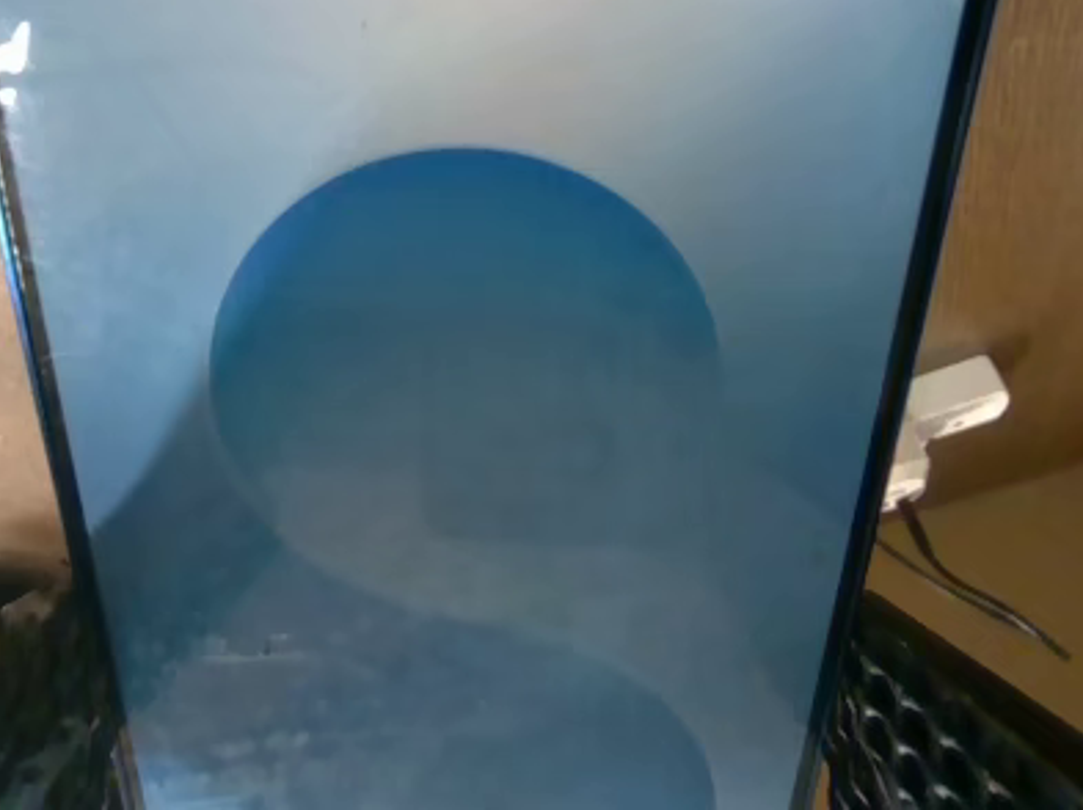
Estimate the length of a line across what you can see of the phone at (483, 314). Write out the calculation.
Actual size ≈ 7.7 cm
Edge pixels: (17, 314), (921, 314)
Apparent size = 921 - 17 = 904 px
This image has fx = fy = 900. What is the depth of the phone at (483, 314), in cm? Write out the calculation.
Distance from the camera = focal length * actual size / apparent size = 900 * 7.7 / 904 = 7.7 cm
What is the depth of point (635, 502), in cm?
8.3
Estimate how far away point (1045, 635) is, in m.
0.782
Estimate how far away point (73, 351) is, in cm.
7.6
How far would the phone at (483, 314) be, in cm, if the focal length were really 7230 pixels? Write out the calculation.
Distance from the camera = focal length * actual size / apparent size = 7230 * 7.7 / 904 = 61.6 cm
